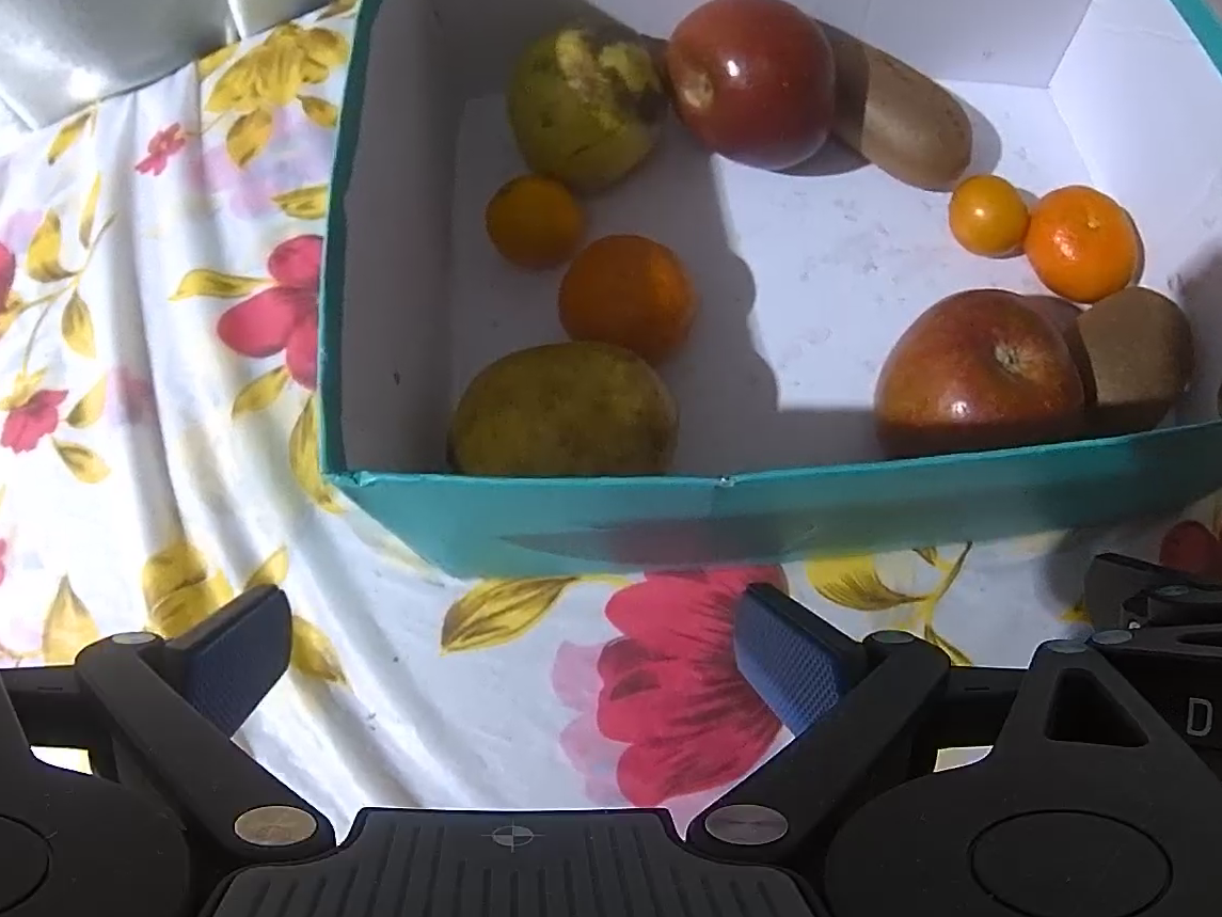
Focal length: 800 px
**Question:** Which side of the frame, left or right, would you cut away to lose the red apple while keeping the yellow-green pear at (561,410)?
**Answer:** right

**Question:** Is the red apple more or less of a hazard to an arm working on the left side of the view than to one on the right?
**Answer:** less

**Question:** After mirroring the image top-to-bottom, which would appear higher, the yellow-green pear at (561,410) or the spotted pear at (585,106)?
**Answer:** the yellow-green pear

